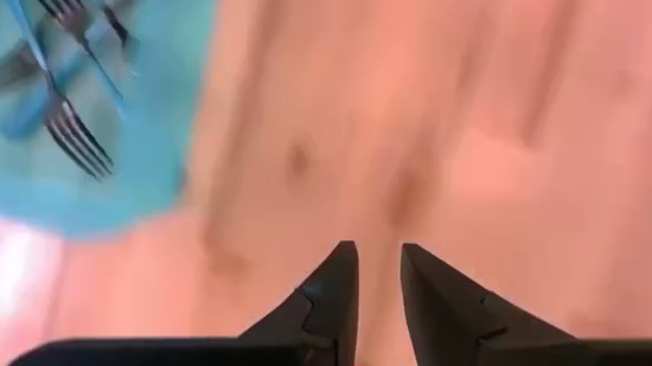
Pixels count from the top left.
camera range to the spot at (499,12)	20cm
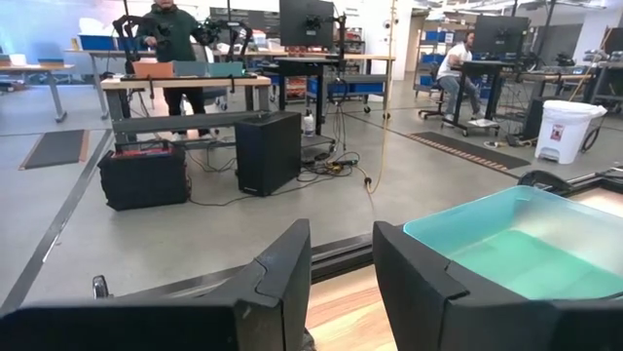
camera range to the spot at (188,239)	193cm
